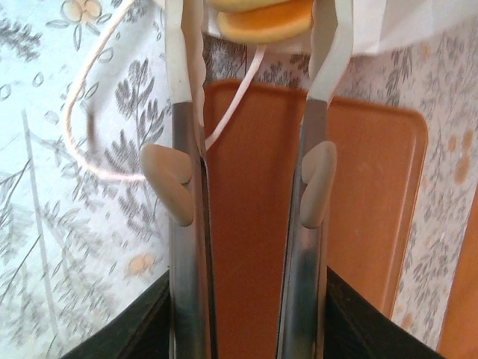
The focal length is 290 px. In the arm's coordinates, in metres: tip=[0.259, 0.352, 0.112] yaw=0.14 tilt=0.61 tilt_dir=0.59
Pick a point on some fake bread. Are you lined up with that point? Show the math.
Fake bread: at (281, 22)
Spot straight below the gripper: (246, 279)
Gap right in the image: about 0.045 m
Gap up in the image: about 0.094 m
Image right, in the arm's axes = (cos(yaw), sin(yaw)) = (cos(0.14), sin(0.14)) = (0.990, 0.140)
Image up, in the arm's axes = (-sin(yaw), cos(yaw)) = (-0.140, 0.990)
Move = gap right * image right + gap up * image up = 0.045 * (0.990, 0.140) + 0.094 * (-0.140, 0.990) = (0.031, 0.099) m
Goal = tip + move = (0.259, 0.352) + (0.031, 0.099) = (0.290, 0.451) m
Distance to move = sqrt(0.031^2 + 0.099^2) = 0.104 m
Lined up (within 0.02 m)? 0.104 >= 0.02, so no
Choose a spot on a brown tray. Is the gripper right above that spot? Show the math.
Brown tray: at (381, 140)
Spot straight below the gripper: (246, 279)
Gap right in the image: about 0.214 m
Gap up in the image: about 0.029 m
Image right, in the arm's axes = (cos(yaw), sin(yaw)) = (cos(0.14), sin(0.14)) = (0.990, 0.140)
Image up, in the arm's axes = (-sin(yaw), cos(yaw)) = (-0.140, 0.990)
Move = gap right * image right + gap up * image up = 0.214 * (0.990, 0.140) + 0.029 * (-0.140, 0.990) = (0.208, 0.059) m
Goal = tip + move = (0.259, 0.352) + (0.208, 0.059) = (0.467, 0.411) m
Distance to move = sqrt(0.208^2 + 0.059^2) = 0.216 m
Lined up (within 0.02 m)? 0.216 >= 0.02, so no
